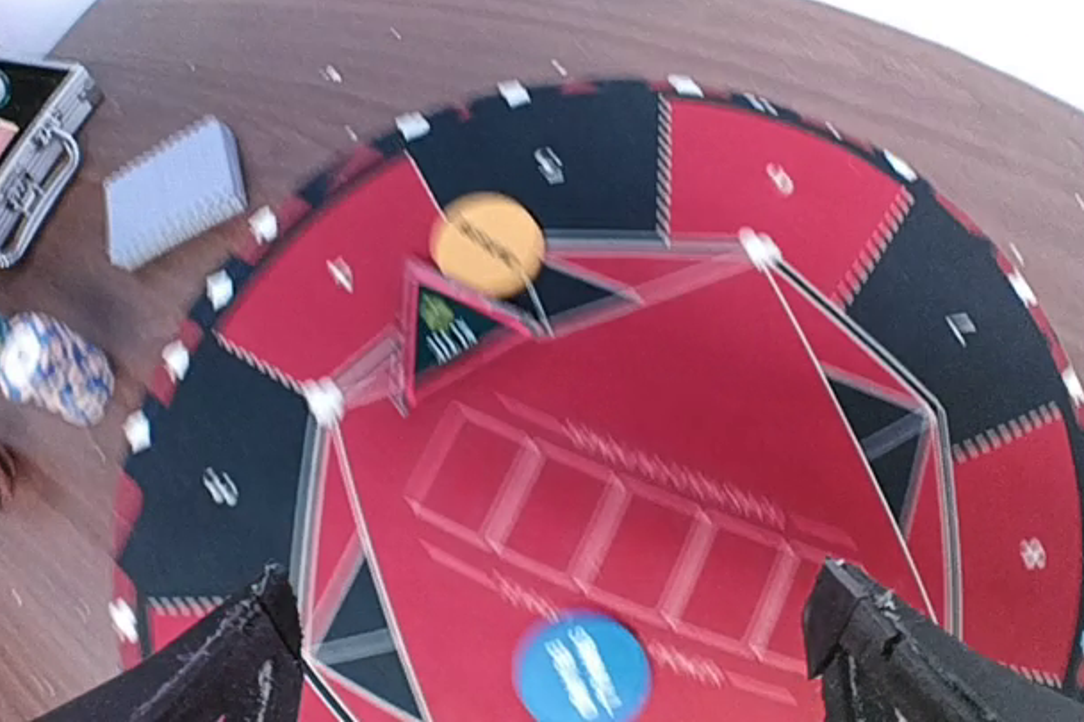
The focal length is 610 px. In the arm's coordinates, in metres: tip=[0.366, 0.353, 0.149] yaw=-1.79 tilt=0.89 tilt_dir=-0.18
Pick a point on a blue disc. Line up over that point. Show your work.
Blue disc: at (582, 667)
Spot straight below the gripper: (578, 595)
Gap right in the image ≈ 0.001 m
Gap up in the image ≈ -0.028 m
Image right, in the arm's axes = (cos(yaw), sin(yaw)) = (cos(-1.79), sin(-1.79)) = (-0.217, -0.976)
Image up, in the arm's axes = (-sin(yaw), cos(yaw)) = (0.976, -0.217)
Move = gap right * image right + gap up * image up = 0.001 * (-0.217, -0.976) + (-0.028) * (0.976, -0.217) = (-0.028, 0.005) m
New position = tip + move = (0.366, 0.353) + (-0.028, 0.005) = (0.338, 0.358) m
Length of the move = sqrt((-0.028)^2 + 0.005^2) = 0.028 m
Lined up already (within 0.02 m)? 0.028 >= 0.02, so no
